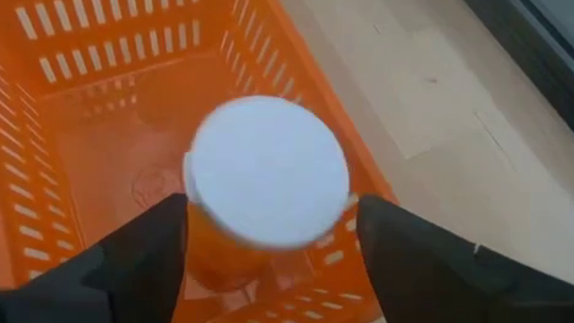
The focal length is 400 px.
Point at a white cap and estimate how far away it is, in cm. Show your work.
Location: (266, 177)
Edge pixels: (196, 135), (342, 208)
Span in pixels = sqrt((342 - 196)**2 + (208 - 135)**2) = 163 px
True span ~ 3.7 cm
Depth = focal length * true span / span in pixels = 400 * 3.7 / 163 = 9.1 cm
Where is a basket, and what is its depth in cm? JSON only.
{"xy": [108, 44], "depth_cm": 17.9}
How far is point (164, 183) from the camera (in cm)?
17.5
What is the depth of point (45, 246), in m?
0.124
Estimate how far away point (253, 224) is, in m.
0.084
